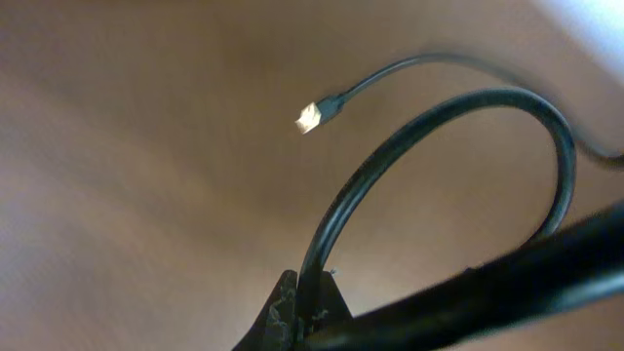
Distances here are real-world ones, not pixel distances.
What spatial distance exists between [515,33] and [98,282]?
0.423m

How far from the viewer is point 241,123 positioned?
245 millimetres

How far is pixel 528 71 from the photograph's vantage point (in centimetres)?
31.7

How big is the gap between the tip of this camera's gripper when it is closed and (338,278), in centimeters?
18.2

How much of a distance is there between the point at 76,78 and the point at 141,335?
189 millimetres

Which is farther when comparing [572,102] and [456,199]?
[572,102]

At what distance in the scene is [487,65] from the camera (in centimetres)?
30.3

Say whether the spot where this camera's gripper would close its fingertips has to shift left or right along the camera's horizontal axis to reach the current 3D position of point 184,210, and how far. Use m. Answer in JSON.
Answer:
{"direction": "left", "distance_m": 0.095}

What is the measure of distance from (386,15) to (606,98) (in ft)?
0.898

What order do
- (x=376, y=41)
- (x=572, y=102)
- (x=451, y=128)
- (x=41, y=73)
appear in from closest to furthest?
1. (x=41, y=73)
2. (x=376, y=41)
3. (x=451, y=128)
4. (x=572, y=102)

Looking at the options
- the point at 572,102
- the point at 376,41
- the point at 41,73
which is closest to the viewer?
the point at 41,73

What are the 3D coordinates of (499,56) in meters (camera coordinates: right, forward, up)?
(0.183, 0.307, 0.117)

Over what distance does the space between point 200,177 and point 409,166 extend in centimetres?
17.8

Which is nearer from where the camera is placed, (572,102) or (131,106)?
(131,106)

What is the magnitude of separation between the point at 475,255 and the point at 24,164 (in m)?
0.371

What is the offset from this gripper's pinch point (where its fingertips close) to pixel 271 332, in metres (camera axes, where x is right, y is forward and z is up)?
(-0.007, -0.036, 0.004)

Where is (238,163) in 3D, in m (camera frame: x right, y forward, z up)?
(-0.058, 0.245, 0.010)

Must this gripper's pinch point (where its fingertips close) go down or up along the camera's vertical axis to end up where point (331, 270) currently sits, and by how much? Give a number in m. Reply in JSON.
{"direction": "down", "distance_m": 0.046}

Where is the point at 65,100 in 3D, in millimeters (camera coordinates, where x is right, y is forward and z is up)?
(-169, 214, 51)

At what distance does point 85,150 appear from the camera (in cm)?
21.8

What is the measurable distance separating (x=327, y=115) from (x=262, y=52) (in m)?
0.071

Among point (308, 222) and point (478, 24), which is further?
point (478, 24)

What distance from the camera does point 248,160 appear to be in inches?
9.72

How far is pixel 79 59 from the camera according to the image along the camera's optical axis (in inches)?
8.50

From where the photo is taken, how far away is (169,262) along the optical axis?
0.766 feet

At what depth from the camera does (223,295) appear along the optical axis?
0.800ft

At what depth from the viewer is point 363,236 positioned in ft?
0.897
